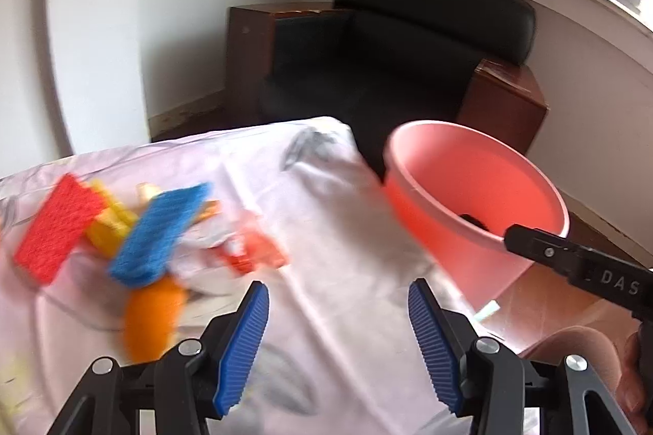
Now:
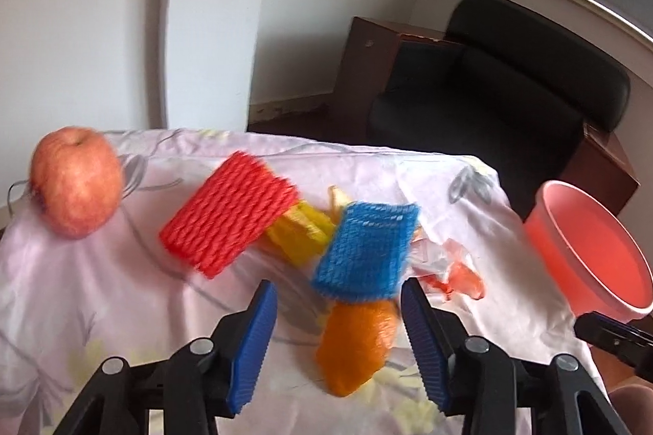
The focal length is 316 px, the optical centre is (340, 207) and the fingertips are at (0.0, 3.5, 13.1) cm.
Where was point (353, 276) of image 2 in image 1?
[133, 263]
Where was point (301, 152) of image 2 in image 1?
[132, 157]
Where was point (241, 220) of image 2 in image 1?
[60, 232]
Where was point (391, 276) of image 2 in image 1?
[156, 257]
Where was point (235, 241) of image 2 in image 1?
[57, 250]
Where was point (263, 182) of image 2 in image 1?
[77, 195]
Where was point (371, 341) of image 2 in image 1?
[153, 321]
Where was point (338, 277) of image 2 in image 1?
[123, 265]
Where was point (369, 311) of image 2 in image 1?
[153, 292]
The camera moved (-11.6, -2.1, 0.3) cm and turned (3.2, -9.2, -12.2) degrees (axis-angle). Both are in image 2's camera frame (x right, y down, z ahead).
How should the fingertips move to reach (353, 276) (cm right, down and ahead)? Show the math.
In image 1: (133, 263)
Lens distortion: too large to triangulate
Depth by eye: about 18.2 cm
Right of the camera = (x - centre x) * depth / focal length = (353 - 340) * 18.2 / 316 = 0.7 cm
Down from the camera = (y - centre y) * depth / focal length = (276 - 207) * 18.2 / 316 = 4.0 cm
From the fingertips = (right, down, depth) - fingertips = (0.7, 4.0, 18.2) - (0.0, 3.5, 13.1) = (0.7, 0.5, 5.1) cm
Would closing now pinch that exact spot? no
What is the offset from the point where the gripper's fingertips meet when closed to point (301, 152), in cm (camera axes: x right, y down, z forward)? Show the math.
In image 1: (132, 157)
Lens distortion: too large to triangulate
Depth by eye: about 29.9 cm
Right of the camera = (x - centre x) * depth / focal length = (301 - 340) * 29.9 / 316 = -3.7 cm
Down from the camera = (y - centre y) * depth / focal length = (152 - 207) * 29.9 / 316 = -5.2 cm
From the fingertips = (right, down, depth) - fingertips = (-3.7, -5.2, 29.9) - (0.0, 3.5, 13.1) = (-3.7, -8.7, 16.8) cm
Would closing now pinch that exact spot? no
